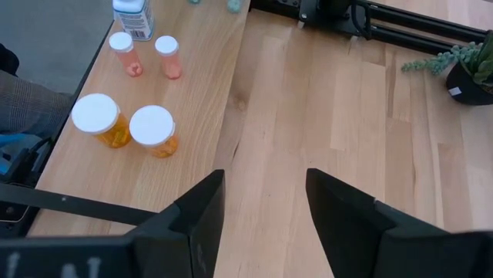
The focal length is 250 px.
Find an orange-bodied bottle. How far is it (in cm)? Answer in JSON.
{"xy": [120, 38], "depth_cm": 29.9}
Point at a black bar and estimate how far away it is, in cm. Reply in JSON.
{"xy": [19, 195], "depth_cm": 16.4}
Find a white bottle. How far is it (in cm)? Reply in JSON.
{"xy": [141, 15], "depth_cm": 32.8}
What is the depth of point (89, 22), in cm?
136.8
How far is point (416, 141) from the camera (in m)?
0.421
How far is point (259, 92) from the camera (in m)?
0.421
